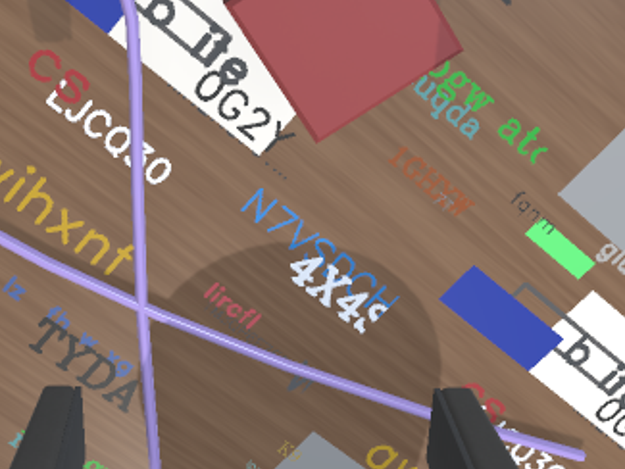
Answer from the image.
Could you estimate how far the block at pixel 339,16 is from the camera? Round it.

I'd say 0.17 meters.

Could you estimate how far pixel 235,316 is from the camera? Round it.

I'd say 0.24 meters.

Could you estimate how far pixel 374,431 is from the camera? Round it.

I'd say 0.26 meters.

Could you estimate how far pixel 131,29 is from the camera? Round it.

I'd say 0.20 meters.

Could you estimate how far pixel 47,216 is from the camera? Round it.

I'd say 0.22 meters.

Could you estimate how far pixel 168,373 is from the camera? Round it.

I'd say 0.24 meters.

